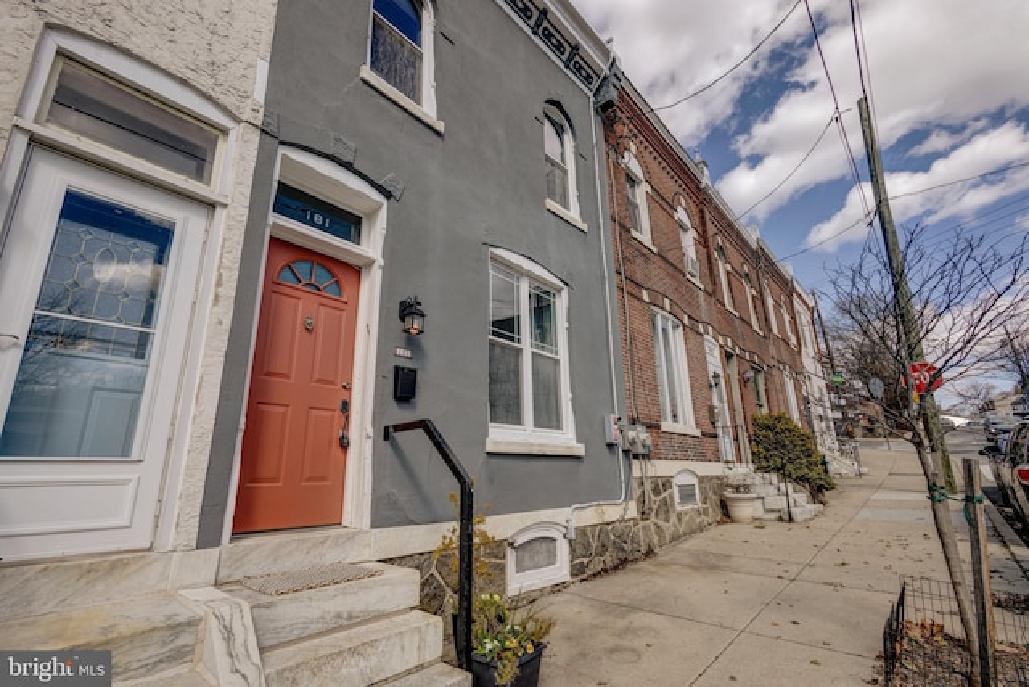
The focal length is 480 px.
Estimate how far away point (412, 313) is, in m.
4.285
